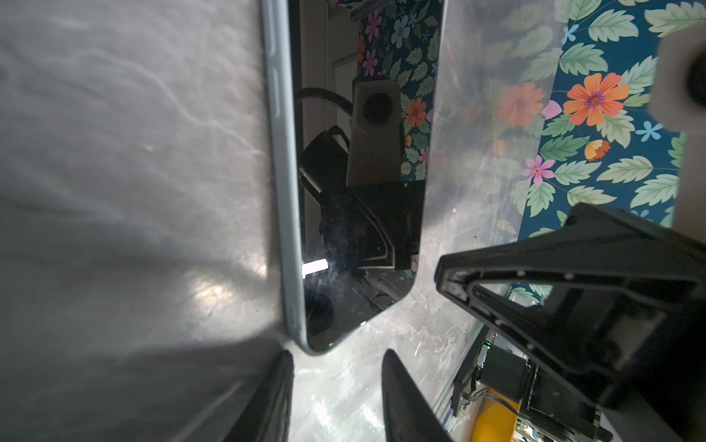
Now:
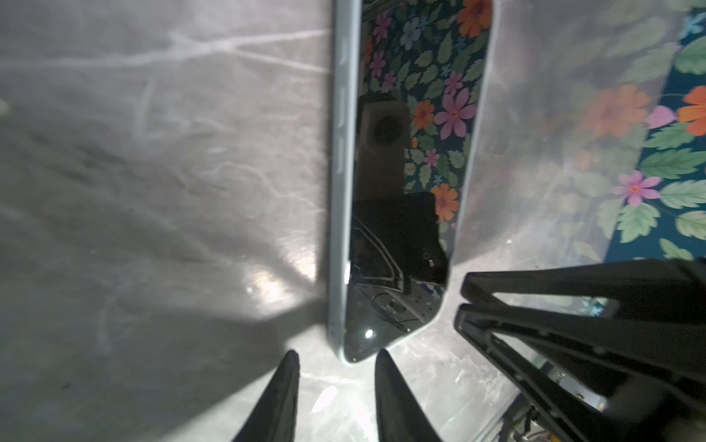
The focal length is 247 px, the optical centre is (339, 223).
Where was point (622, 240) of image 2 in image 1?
[531, 214]
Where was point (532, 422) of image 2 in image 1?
[476, 382]
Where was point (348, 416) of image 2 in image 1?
[309, 412]
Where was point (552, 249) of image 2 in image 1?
[482, 226]
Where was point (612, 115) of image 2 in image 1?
[517, 108]
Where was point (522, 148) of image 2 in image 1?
[454, 132]
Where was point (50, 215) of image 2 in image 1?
out of view
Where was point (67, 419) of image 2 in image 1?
out of view
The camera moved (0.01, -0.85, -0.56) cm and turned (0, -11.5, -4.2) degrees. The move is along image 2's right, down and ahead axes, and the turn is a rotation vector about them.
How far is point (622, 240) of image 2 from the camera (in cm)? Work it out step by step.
In image 1: (531, 214)
Lens distortion: small
With the camera's turn undone = (531, 214) rotated by (0, 11.5, 4.2) degrees = (627, 231)
Disparity in y = 231 - 240 = -9 px, too small to triangulate
Depth ≈ 49.8 cm
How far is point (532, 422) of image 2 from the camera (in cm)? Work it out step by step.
In image 1: (476, 382)
Lens distortion: small, but non-square pixels can throw off triangulation
Depth ≈ 33.2 cm
